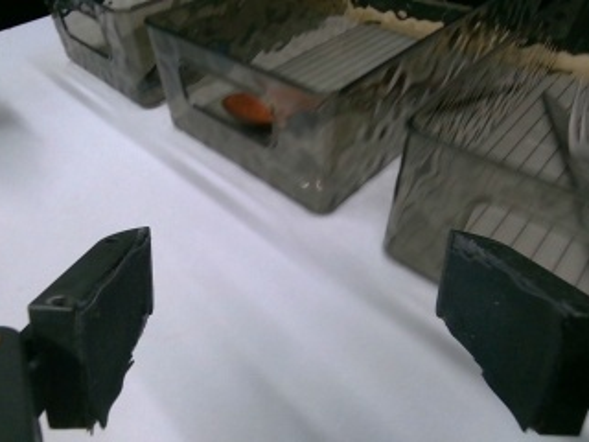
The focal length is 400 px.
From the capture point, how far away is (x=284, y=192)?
23.8cm

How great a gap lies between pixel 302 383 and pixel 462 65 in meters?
0.22

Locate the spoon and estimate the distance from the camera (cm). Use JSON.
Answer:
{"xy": [249, 109], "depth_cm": 24.0}

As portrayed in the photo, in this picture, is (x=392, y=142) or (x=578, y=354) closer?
(x=578, y=354)

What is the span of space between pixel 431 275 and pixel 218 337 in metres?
0.10

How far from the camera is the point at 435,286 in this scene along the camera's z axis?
0.638 ft

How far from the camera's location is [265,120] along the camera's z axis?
0.771ft

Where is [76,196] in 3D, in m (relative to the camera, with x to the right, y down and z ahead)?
(-0.140, -0.016, 0.243)

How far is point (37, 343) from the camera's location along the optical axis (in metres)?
0.06

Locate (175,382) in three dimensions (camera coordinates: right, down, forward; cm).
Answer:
(-5.0, 6.8, 16.3)

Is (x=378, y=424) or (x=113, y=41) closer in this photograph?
(x=378, y=424)

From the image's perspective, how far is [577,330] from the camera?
66mm

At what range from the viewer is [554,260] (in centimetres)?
20.7

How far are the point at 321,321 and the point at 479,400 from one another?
6.7 centimetres

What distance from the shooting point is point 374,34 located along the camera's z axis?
393 millimetres

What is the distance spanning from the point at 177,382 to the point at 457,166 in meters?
0.14

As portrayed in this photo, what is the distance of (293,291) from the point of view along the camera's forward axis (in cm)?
19.3

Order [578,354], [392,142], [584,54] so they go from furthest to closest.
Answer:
[584,54] > [392,142] > [578,354]
